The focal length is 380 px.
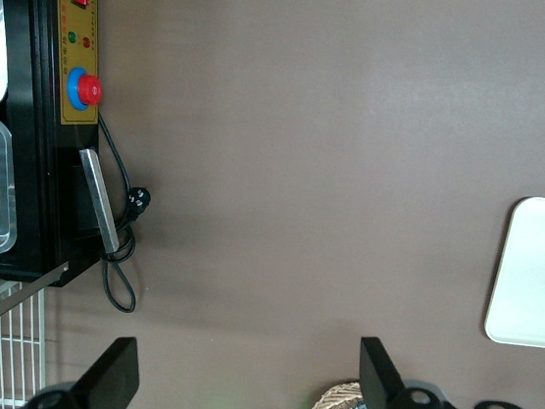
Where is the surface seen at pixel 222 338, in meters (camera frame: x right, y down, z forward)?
(-0.088, 0.236, 0.670)

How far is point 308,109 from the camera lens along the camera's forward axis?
1.892ft

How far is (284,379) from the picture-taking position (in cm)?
67.7

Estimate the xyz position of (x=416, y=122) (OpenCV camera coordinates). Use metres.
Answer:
(0.219, -0.125, 0.568)

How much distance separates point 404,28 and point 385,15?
0.034 m

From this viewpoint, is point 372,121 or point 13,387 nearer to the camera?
point 372,121

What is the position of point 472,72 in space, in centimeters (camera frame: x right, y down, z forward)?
(29.7, -19.6, 54.9)

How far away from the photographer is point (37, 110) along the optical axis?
17.97 inches

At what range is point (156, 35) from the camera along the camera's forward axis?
22.48 inches

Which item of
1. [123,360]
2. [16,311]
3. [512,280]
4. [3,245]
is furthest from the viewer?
[16,311]

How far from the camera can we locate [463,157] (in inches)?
22.62

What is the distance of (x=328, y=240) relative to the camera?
618mm

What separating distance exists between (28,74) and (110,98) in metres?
0.147

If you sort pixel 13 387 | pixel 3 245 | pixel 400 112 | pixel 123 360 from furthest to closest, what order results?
pixel 13 387 → pixel 400 112 → pixel 3 245 → pixel 123 360

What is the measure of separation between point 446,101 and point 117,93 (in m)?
0.500

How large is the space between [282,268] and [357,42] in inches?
14.54

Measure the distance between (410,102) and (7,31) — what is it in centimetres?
52.0

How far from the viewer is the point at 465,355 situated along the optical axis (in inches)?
25.42

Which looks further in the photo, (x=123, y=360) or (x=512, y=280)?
(x=512, y=280)

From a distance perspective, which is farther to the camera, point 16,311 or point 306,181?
point 16,311

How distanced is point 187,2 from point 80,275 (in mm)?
474

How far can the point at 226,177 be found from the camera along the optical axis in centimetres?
60.7

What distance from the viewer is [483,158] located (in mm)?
573
